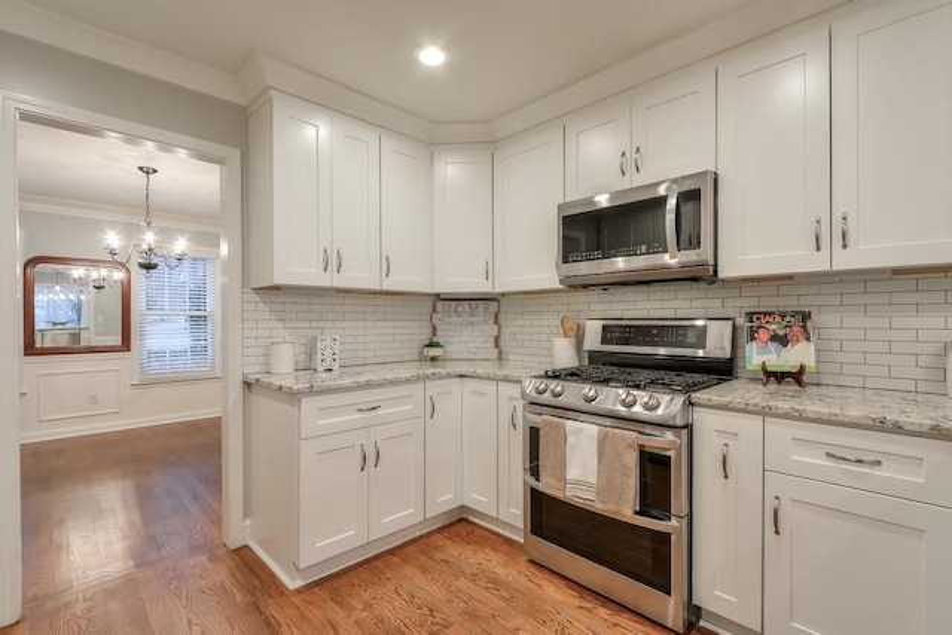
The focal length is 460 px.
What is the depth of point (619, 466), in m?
1.91
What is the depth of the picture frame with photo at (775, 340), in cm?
198.9
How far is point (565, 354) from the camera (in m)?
2.79
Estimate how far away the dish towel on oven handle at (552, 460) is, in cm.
215.0
